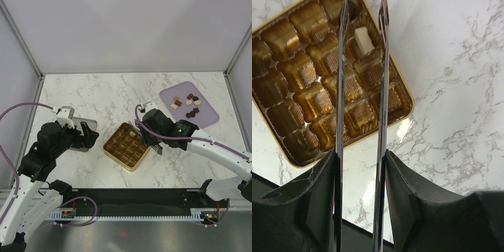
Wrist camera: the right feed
<question>How wide must the gripper open to fit around the cream-white chocolate at x=364, y=40 (inches)? Return JSON.</question>
<answer>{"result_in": 0.7}</answer>
<question>How long is the cream-white chocolate at x=364, y=40 please (inches)? Return JSON.</question>
<answer>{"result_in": 1.3}</answer>
<question>Range to the cream-white chocolate at x=364, y=40 (inches)? Return JSON.</question>
<answer>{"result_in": 10.4}</answer>
